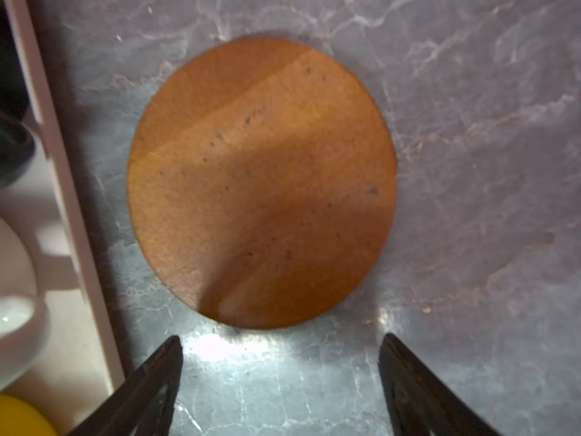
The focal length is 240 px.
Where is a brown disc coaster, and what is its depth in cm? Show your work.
Location: (261, 171)
Endpoints: (127, 181), (396, 184)
Size in pixels = sqrt((396 - 127)^2 + (184 - 181)^2) = 269 px
Actual size ≈ 10.9 cm
Depth = focal length * actual size / size in pixels = 240 * 10.9 / 269 = 9.7 cm
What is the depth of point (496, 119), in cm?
9.9
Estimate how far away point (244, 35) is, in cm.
10.6
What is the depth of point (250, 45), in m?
0.096
